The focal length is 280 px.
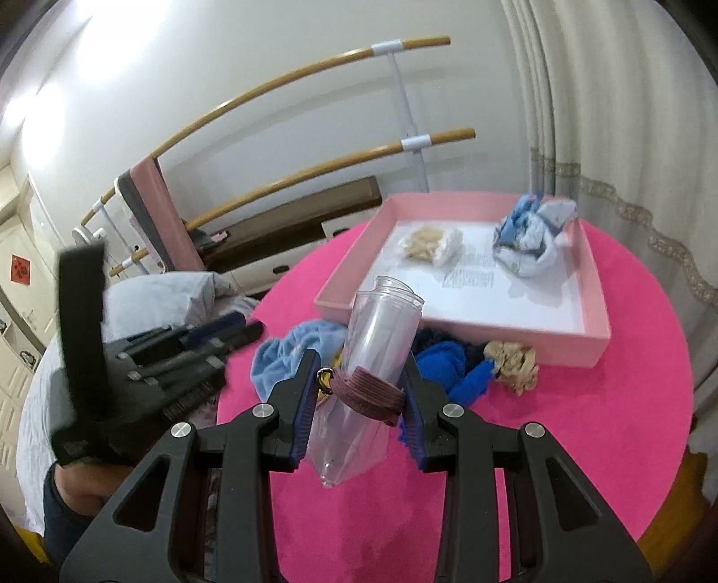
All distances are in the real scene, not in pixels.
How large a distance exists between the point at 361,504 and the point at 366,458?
4.54 inches

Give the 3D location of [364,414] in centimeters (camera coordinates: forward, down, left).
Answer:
(9.3, 4.6, -0.3)

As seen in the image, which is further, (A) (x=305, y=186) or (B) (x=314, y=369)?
(A) (x=305, y=186)

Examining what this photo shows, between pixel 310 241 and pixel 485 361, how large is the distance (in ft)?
4.192

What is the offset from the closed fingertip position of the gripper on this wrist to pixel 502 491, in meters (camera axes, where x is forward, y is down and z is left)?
(0.004, 0.104, -0.100)

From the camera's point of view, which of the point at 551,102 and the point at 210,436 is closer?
the point at 210,436

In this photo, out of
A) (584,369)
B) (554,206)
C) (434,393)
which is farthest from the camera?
(554,206)

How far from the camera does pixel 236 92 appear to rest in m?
1.100

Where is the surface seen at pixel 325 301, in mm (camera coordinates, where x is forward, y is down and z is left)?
(301, 14, 34)

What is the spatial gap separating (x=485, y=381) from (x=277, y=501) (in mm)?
199

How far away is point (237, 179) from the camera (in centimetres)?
144.5

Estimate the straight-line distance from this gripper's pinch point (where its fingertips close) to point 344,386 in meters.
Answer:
0.034

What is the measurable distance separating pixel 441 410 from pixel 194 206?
1888mm

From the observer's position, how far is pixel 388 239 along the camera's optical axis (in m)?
0.412

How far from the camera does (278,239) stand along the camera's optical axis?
1372mm

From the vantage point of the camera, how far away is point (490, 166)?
1.458 metres

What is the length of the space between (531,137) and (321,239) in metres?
1.328

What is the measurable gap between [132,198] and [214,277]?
1075 mm

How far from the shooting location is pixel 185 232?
1.289 meters

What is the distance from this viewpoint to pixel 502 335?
200mm

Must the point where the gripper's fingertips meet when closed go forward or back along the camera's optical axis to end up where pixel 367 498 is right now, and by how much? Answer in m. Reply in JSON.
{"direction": "forward", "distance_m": 0.040}

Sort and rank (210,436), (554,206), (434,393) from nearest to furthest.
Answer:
1. (210,436)
2. (434,393)
3. (554,206)

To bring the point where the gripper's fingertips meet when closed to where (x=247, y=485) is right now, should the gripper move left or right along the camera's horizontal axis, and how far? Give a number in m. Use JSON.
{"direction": "left", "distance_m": 0.026}

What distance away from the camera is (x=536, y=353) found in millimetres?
197

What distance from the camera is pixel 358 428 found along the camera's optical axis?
0.099 metres

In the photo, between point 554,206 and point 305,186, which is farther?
point 305,186

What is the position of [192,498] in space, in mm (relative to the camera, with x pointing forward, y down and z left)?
(46, 54, 42)
